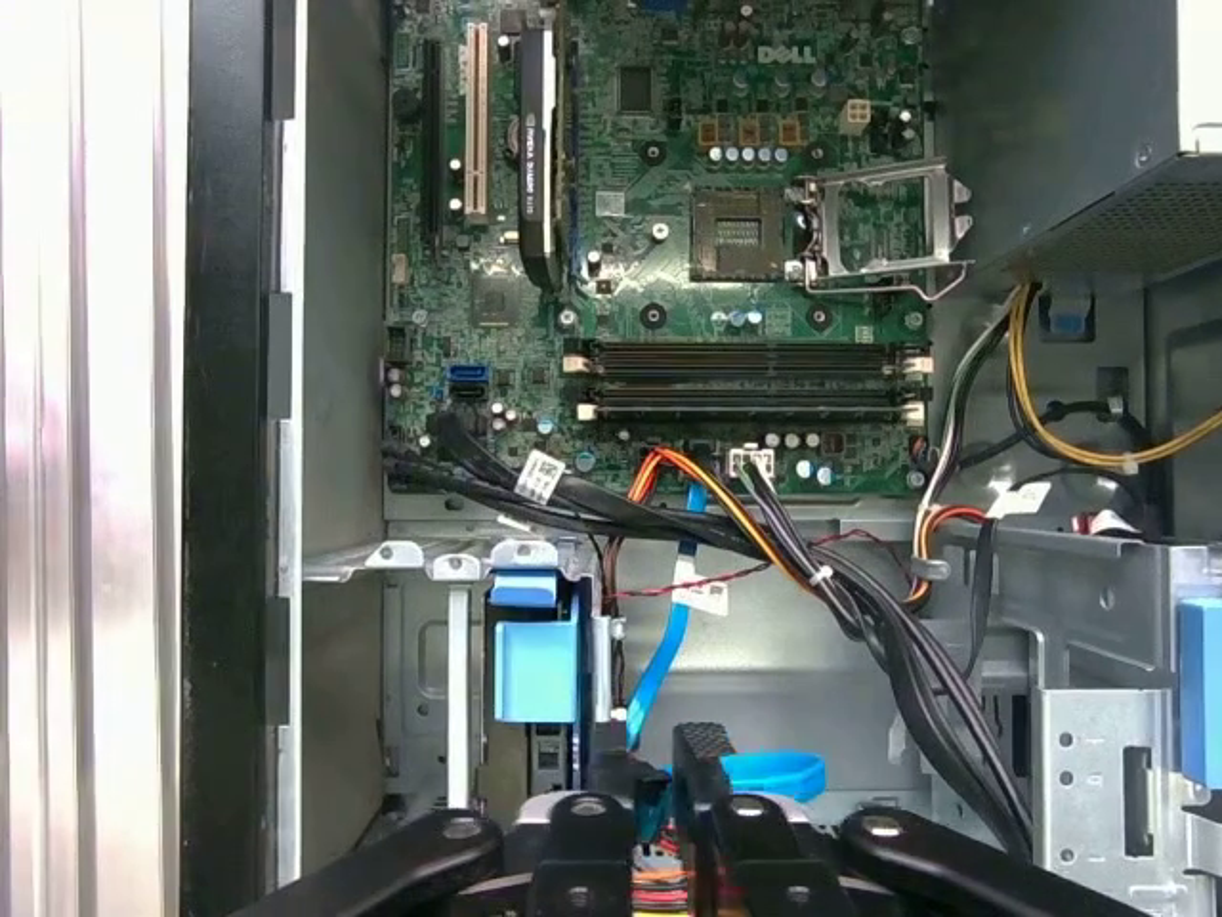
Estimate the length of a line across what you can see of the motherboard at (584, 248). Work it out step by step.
Real size ≈ 24.0 cm
Opposite edges: (390, 248), (921, 248)
Apparent size = 921 − 390 = 531 px
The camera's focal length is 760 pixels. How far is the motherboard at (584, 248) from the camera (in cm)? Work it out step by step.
Distance = focal length × real size ÷ apparent size = 760 × 24.0 ÷ 531 = 34.4 cm
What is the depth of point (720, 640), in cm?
35.8
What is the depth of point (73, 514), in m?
0.358
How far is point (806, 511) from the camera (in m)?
0.351
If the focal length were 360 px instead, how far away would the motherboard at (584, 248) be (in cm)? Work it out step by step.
Distance = focal length × real size ÷ apparent size = 360 × 24.0 ÷ 531 = 16.3 cm
